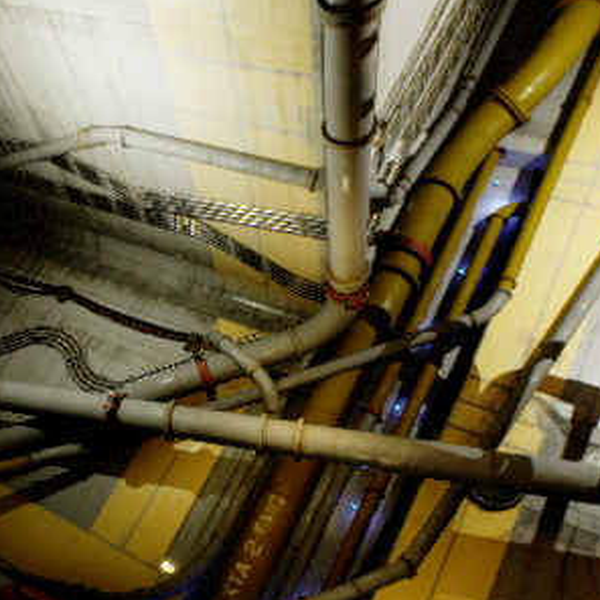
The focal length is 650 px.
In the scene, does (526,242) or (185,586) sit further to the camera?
(526,242)

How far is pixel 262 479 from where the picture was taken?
10.5 metres

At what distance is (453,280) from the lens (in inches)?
500

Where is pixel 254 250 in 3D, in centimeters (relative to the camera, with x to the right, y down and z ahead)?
(-84, -78, 1112)

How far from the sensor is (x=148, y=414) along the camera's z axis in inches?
373

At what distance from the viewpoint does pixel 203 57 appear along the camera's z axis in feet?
27.4

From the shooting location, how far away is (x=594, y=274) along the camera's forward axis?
11411mm

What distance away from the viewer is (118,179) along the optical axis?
36.0ft

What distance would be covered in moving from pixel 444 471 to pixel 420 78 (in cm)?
612

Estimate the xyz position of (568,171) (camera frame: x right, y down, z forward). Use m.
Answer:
(4.71, -2.22, 13.45)

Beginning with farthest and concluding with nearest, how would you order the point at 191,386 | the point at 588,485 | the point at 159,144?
1. the point at 191,386
2. the point at 159,144
3. the point at 588,485

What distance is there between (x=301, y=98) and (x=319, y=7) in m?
1.71

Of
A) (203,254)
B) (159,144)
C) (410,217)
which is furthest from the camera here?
(410,217)

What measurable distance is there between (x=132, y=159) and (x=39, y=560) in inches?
261

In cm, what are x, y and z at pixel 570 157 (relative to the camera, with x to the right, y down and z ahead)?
(480, -250, 1365)

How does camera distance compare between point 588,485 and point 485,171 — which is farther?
point 485,171

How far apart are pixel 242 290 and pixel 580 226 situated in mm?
5934

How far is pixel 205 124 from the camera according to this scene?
926cm

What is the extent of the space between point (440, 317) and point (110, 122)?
6.55 m

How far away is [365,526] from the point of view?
9.65 meters

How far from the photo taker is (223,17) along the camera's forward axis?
7.80 m

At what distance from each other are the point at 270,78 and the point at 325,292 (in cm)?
388
